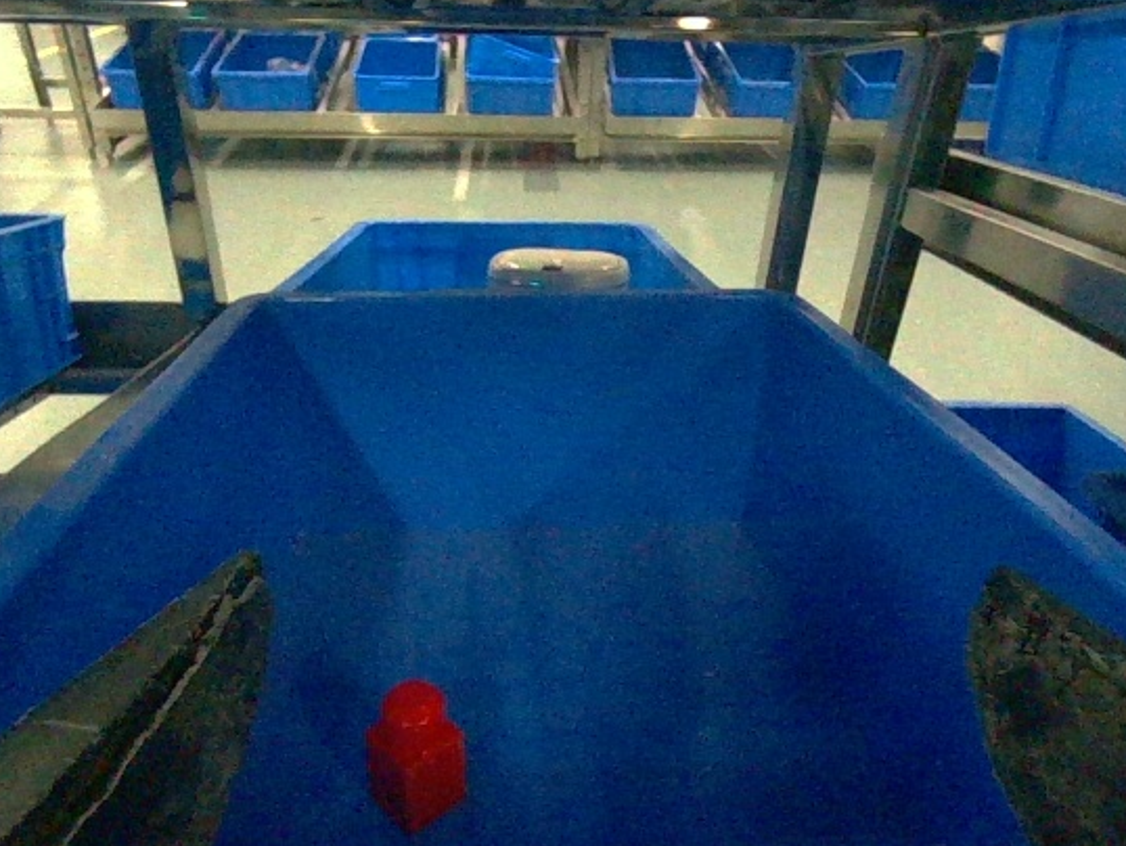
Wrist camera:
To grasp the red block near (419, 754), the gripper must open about 4.5cm.
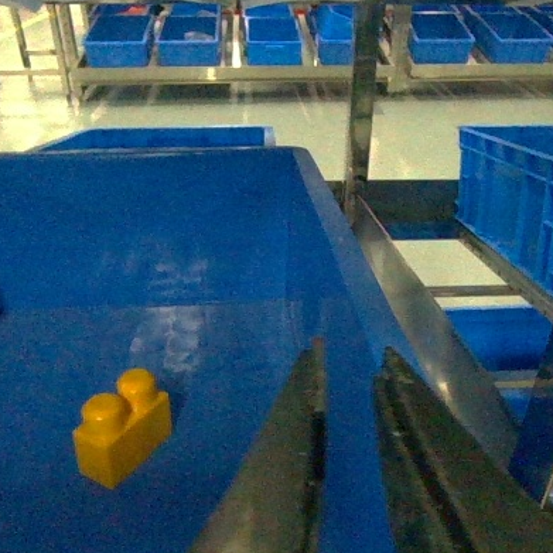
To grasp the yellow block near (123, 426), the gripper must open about 7.1cm.
